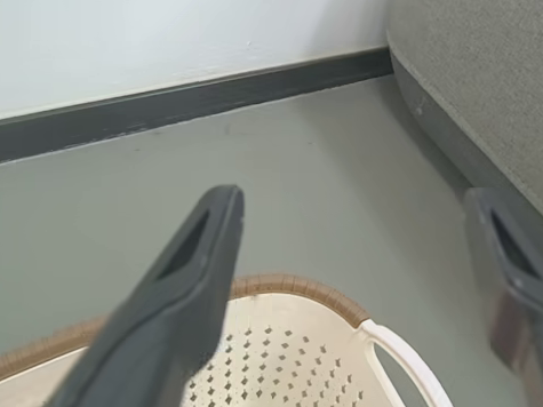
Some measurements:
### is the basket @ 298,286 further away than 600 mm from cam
no

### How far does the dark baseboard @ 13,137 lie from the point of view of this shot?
~544 mm

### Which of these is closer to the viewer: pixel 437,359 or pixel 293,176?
pixel 437,359

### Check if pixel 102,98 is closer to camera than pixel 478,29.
no

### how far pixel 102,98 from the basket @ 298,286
~322 mm

